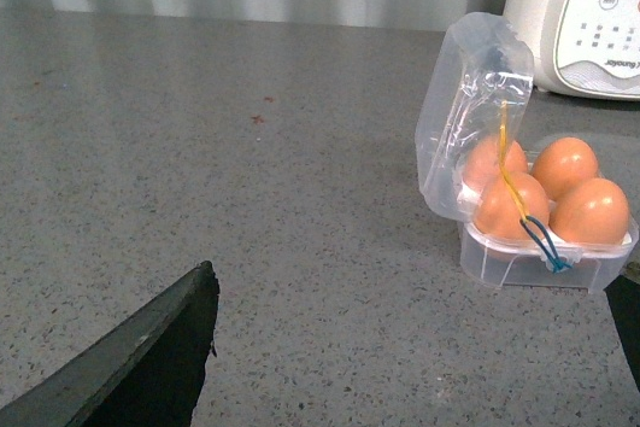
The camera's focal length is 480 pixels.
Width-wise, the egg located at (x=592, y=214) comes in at four centimetres.
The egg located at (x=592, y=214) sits twenty-six centimetres from the camera.
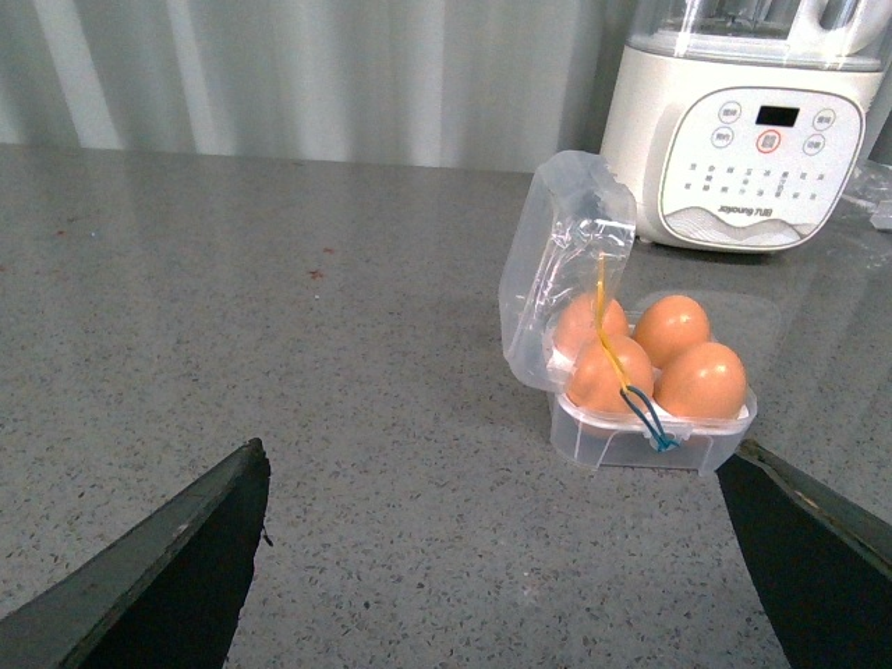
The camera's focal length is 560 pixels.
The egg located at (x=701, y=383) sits twenty-six centimetres from the camera.
